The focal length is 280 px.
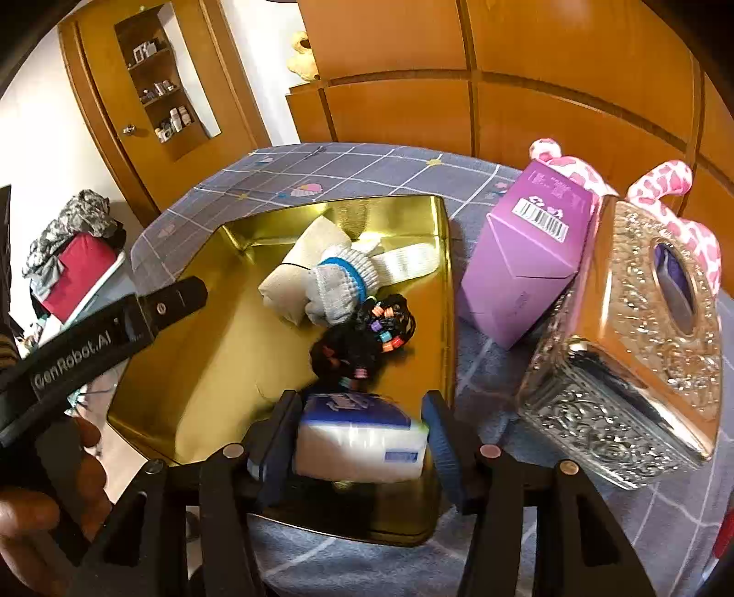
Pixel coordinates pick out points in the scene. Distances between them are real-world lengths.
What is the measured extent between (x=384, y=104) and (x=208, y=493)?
646 mm

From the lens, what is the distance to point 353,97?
0.488 meters

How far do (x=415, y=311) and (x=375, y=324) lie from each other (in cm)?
5.5

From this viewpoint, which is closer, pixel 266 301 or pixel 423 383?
pixel 423 383

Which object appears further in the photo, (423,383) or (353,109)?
(353,109)

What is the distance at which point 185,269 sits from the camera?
27.4 centimetres

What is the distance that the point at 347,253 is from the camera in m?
0.215

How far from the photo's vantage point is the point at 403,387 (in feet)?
0.637

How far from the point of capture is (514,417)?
0.162m

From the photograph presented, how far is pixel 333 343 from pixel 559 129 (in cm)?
45.8

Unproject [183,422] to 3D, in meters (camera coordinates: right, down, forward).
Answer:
(-0.163, 0.093, 0.210)

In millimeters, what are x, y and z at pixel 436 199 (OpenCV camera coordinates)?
(71, -115, 242)

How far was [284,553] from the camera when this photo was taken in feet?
0.461

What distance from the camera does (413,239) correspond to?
0.943 feet

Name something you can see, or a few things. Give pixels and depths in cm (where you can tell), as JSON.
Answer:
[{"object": "ornate silver tissue box", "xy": [633, 349]}, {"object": "blue cuff", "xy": [354, 277], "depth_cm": 20.9}, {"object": "purple box", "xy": [523, 261], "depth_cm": 13.6}, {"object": "rolled cream cloth", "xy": [293, 271], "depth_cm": 24.1}, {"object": "gold tin tray", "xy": [192, 349], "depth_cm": 26.3}, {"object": "pink spotted soft toy", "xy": [660, 183]}]

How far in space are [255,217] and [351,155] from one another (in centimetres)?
29.9

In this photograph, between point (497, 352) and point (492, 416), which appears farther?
point (497, 352)

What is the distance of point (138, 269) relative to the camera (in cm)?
45.1
